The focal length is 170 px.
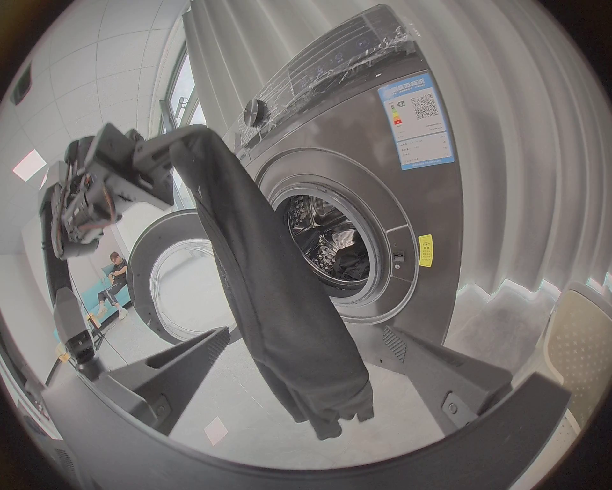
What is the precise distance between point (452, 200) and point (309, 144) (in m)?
0.227

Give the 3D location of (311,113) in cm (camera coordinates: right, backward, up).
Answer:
(0.8, -21.3, 20.2)

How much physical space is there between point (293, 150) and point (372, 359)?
0.621 m

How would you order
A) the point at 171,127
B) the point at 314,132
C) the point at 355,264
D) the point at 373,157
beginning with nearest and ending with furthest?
the point at 373,157
the point at 314,132
the point at 355,264
the point at 171,127

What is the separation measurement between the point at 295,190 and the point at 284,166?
0.178ft

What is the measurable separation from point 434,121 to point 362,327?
1.500 feet

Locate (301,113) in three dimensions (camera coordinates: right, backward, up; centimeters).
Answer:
(-0.8, -22.1, 20.8)

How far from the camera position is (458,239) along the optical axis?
0.174 meters

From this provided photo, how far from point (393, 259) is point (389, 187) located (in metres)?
0.123

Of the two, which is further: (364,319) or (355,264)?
(355,264)

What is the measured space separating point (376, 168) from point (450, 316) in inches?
11.34

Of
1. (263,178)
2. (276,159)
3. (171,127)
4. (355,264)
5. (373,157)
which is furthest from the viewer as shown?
(171,127)

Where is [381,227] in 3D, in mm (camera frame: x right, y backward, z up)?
(122, -255, 28)

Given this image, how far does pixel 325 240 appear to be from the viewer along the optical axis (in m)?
0.764

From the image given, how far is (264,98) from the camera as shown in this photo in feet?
0.806

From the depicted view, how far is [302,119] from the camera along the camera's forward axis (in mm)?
227

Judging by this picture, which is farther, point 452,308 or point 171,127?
point 171,127

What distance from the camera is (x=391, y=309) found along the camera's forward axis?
1.039ft

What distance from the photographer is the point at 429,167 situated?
16.1 cm

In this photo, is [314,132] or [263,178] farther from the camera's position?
[263,178]

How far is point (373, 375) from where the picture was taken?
0.448 metres

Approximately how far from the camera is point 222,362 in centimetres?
67.2

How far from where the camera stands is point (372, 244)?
0.277 metres
